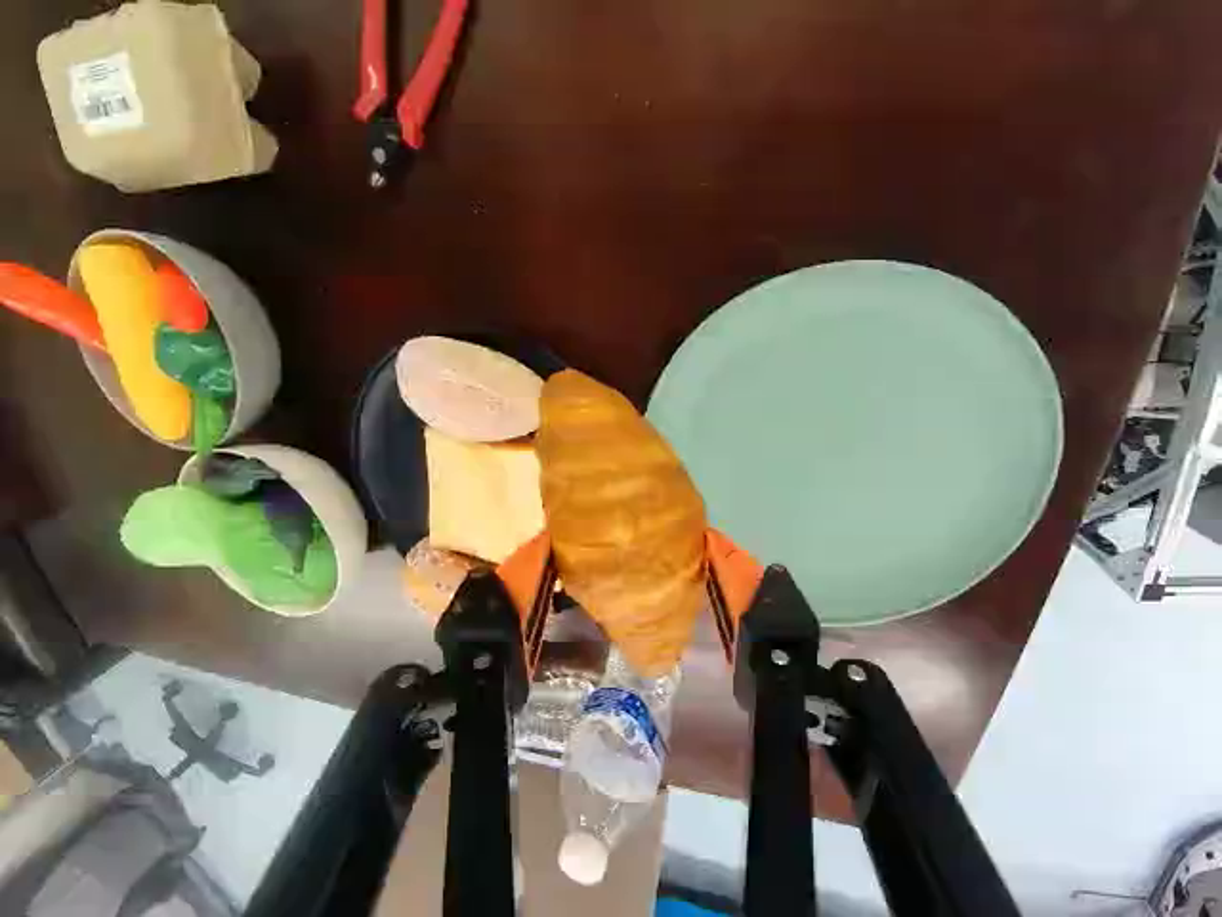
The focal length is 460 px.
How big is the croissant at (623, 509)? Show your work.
Physical size ≈ 13.0 cm
Edge pixels: (594, 380), (661, 672)
Size in pixels = sqrt((661 - 594)^2 + (672 - 380)^2) = 300 px
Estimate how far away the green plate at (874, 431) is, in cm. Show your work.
Physical size ≈ 24.4 cm
Edge pixels: (739, 296), (1001, 558)
Size in pixels = sqrt((1001 - 739)^2 + (558 - 296)^2) = 371 px
Depth = focal length * physical size / size in pixels = 460 * 24.4 / 371 = 30.3 cm
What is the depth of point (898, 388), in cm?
28.4
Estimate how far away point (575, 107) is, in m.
0.271
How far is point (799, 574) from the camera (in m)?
0.347
